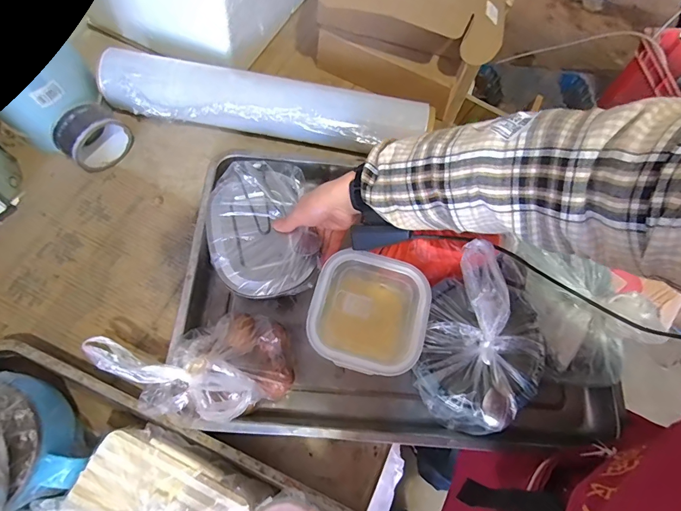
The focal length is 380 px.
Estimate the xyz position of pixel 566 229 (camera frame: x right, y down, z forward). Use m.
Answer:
(0.167, -0.019, 0.282)

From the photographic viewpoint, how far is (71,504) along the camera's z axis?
15.22 inches

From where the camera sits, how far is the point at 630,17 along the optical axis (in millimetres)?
2008

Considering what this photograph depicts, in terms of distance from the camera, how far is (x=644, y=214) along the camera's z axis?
9.27 inches

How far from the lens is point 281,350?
0.471m

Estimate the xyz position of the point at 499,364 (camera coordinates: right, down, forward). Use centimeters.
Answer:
(18.9, 12.9, 45.1)

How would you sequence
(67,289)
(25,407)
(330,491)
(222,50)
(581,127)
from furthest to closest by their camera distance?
(222,50) → (67,289) → (330,491) → (25,407) → (581,127)

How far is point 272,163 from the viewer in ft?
1.815

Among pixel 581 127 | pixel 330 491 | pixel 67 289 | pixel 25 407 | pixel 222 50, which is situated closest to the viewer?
pixel 581 127

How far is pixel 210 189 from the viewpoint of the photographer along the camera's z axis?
54.7 centimetres

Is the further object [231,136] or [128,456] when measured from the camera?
[231,136]

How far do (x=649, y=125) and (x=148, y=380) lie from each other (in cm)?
46.7

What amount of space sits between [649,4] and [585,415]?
94.64 inches

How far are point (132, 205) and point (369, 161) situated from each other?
39.6 cm

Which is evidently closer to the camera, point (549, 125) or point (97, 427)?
point (549, 125)

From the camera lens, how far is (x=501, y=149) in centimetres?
30.6

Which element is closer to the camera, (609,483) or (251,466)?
(609,483)

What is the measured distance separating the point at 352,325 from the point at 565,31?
220.2 cm

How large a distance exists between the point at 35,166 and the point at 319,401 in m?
0.559

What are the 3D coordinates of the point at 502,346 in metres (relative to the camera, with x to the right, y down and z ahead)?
(0.189, 0.106, 0.446)

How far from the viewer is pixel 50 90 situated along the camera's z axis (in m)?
0.528

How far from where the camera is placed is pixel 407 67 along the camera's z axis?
67.9 cm

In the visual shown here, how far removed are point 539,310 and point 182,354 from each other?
1.459 ft
